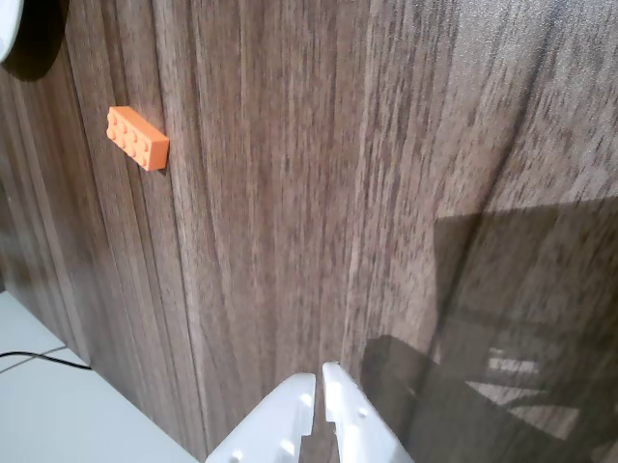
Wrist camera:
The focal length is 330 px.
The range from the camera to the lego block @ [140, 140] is 6 inches.
